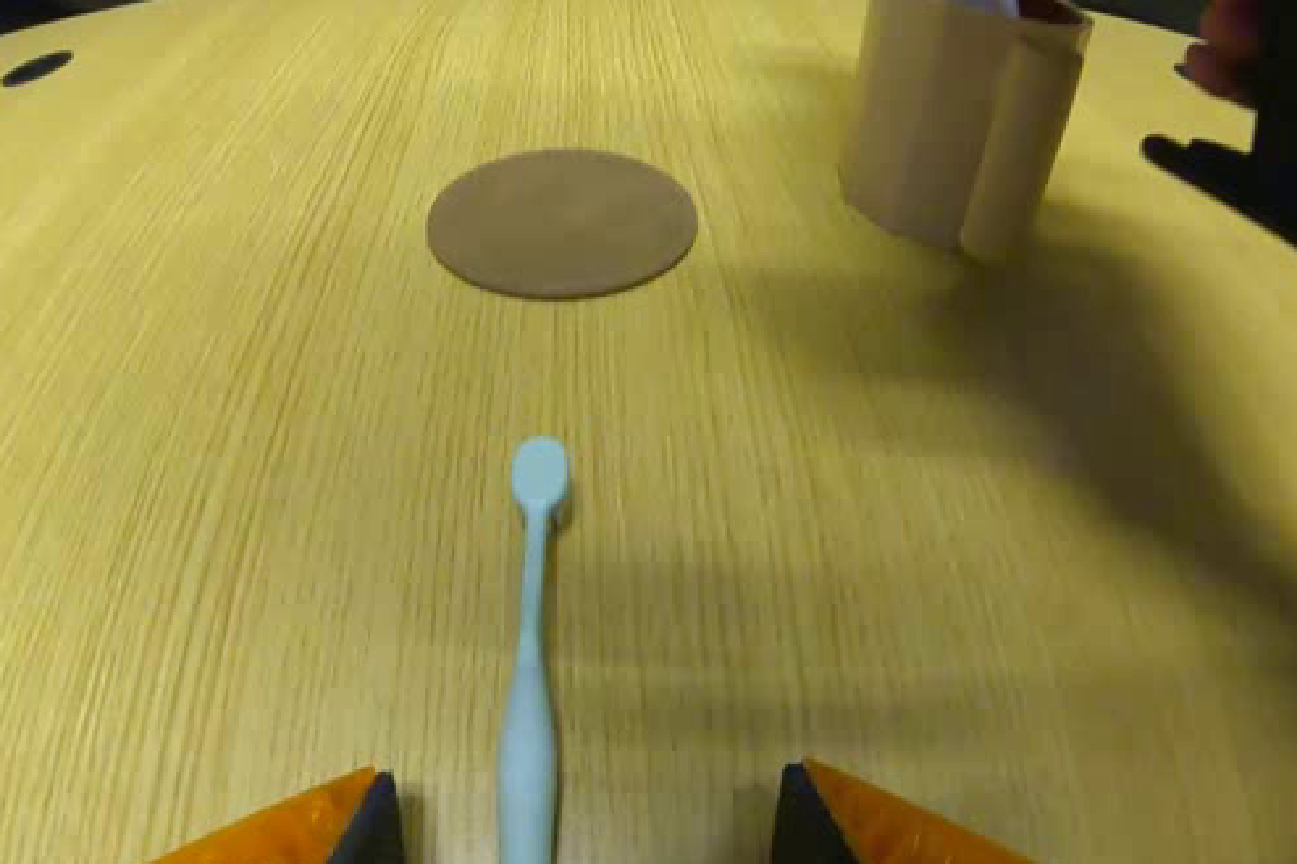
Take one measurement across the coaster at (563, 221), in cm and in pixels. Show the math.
True size ≈ 9.9 cm
Opposite edges: (426, 224), (699, 224)
Apparent size = 699 - 426 = 273 px
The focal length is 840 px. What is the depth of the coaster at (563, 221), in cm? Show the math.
Distance from the camera = focal length * true size / apparent size = 840 * 9.9 / 273 = 30.5 cm
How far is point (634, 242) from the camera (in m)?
0.283
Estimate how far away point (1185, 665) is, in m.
0.180
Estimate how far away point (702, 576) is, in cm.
20.0
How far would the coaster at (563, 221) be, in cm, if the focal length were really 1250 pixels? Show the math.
Distance from the camera = focal length * true size / apparent size = 1250 * 9.9 / 273 = 45.3 cm
